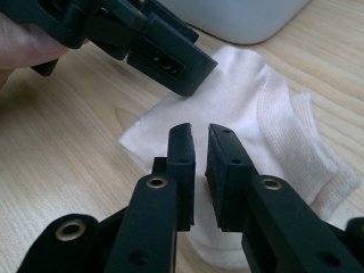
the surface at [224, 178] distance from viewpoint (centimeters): 7
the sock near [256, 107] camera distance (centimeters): 12
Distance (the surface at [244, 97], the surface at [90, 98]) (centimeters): 11
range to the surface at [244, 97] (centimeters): 11
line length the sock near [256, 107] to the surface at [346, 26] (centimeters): 14
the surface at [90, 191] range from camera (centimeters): 13
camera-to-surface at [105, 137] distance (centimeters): 15
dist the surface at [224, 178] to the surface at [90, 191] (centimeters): 9
